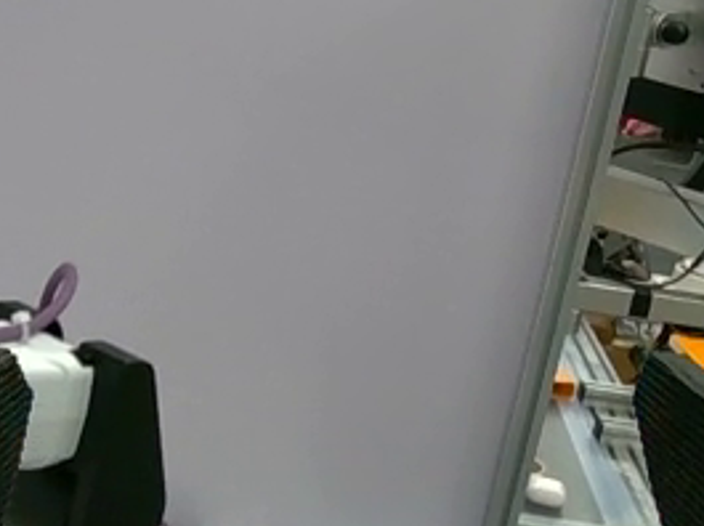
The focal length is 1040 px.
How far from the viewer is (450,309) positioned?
986mm

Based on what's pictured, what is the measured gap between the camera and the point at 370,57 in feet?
2.979

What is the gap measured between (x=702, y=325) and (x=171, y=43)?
61.9 cm

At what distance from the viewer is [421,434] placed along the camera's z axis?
103.3 cm

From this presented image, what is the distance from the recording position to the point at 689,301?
108.9 cm

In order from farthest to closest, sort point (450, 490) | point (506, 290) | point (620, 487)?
point (620, 487), point (450, 490), point (506, 290)

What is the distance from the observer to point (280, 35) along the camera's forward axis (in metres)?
0.904

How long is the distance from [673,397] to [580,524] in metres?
1.153

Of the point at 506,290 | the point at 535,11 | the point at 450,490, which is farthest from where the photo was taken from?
the point at 450,490

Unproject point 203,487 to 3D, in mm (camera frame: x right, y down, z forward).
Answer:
(-152, 229, 1060)

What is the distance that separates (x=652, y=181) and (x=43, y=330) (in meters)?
0.805

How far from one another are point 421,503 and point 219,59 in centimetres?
48.6

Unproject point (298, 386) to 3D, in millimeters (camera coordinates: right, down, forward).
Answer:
(-52, 121, 1019)

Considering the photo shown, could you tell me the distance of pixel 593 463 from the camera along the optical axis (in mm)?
1386

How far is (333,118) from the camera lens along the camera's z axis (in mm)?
927

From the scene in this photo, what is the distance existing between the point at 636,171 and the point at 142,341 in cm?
61.1

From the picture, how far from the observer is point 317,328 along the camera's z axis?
3.271 ft

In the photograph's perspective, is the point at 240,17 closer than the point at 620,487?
Yes

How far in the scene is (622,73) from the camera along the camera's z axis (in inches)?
35.27

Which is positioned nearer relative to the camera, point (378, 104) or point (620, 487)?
point (378, 104)

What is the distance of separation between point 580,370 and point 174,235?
2.839 ft

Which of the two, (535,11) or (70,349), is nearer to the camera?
(70,349)

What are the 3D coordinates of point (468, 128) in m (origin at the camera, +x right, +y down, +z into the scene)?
(0.104, -0.120, 0.927)
